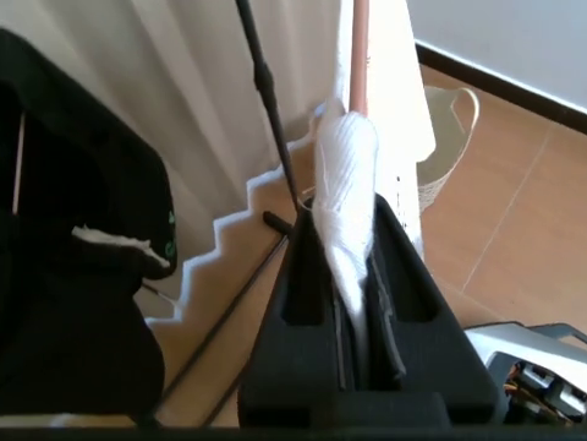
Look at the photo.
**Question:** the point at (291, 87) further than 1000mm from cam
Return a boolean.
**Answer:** true

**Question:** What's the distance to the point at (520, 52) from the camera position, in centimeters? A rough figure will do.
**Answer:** around 142cm

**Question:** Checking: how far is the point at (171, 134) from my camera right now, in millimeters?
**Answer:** around 1005mm

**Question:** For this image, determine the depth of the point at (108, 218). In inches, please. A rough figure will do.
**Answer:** around 19in

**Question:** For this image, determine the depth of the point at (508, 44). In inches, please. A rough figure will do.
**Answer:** around 57in

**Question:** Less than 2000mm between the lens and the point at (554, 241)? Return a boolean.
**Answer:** true

